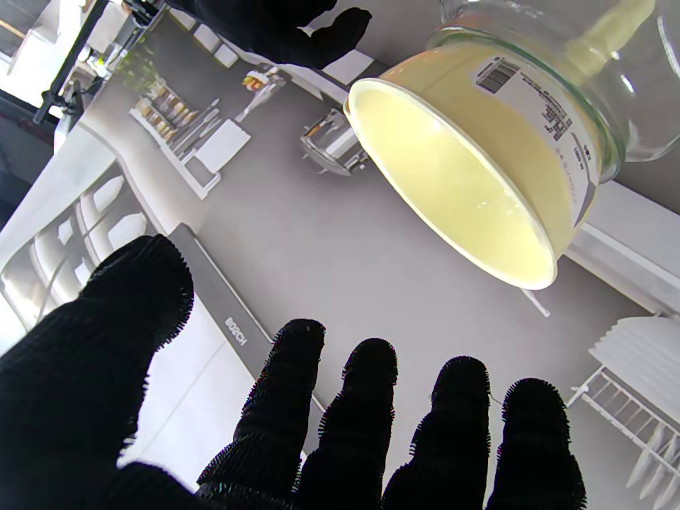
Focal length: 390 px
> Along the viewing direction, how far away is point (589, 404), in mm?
Approx. 386 mm.
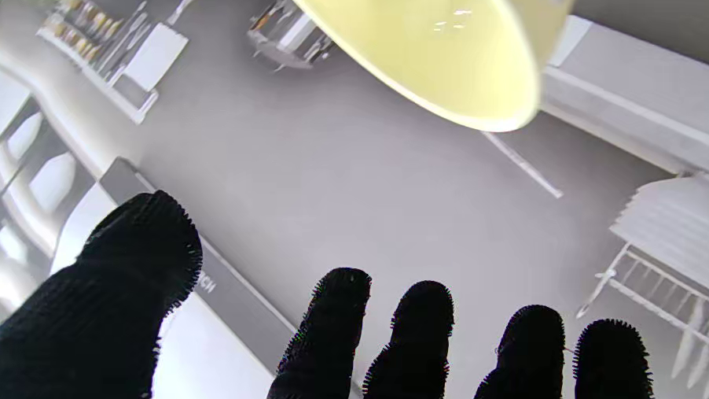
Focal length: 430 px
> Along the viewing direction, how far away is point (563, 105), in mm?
Approx. 416 mm.
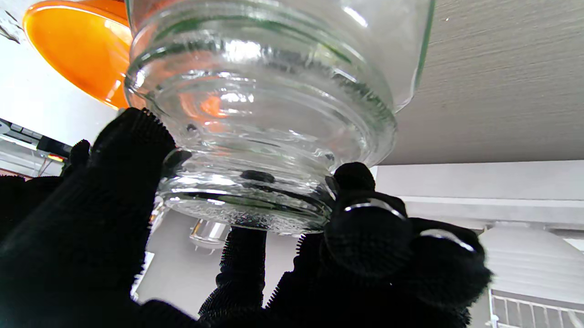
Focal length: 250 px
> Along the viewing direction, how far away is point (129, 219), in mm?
Approx. 63 mm.
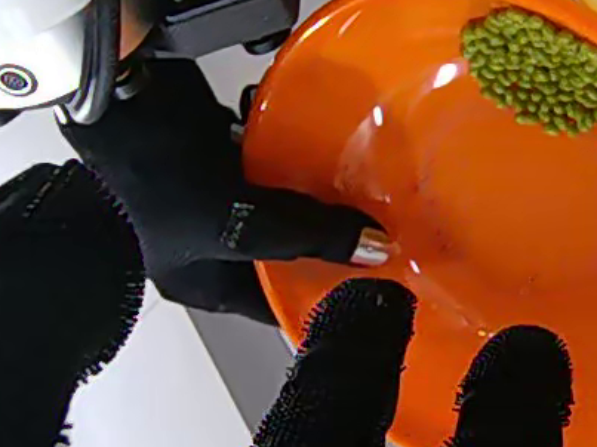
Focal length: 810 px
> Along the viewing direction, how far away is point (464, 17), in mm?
Approx. 244 mm.
